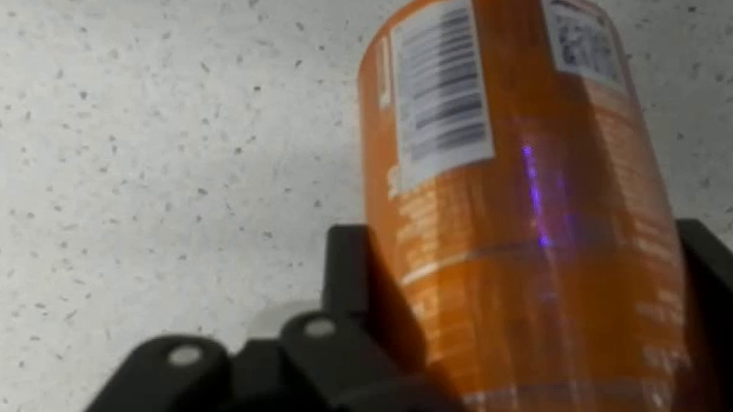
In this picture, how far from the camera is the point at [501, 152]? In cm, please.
14.1 centimeters.
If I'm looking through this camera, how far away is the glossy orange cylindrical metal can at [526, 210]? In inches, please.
5.3 inches.
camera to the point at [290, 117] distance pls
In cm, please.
27.6 centimeters.
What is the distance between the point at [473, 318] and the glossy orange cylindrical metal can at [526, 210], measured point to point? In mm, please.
19 millimeters.
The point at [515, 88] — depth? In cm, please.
14.7 centimeters.
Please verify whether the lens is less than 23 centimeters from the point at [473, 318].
Yes.
